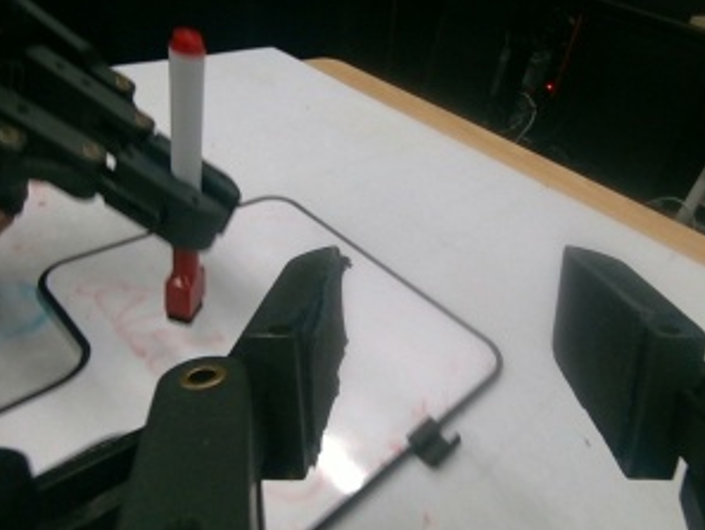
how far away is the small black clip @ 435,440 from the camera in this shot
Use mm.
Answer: 226 mm
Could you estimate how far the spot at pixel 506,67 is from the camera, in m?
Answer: 1.584 m
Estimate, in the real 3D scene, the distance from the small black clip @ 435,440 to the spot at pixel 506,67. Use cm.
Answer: 159.1 cm
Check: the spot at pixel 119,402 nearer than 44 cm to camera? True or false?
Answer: true
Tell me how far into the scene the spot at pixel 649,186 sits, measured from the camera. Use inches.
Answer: 59.4 in
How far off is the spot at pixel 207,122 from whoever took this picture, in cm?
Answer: 45.9 cm
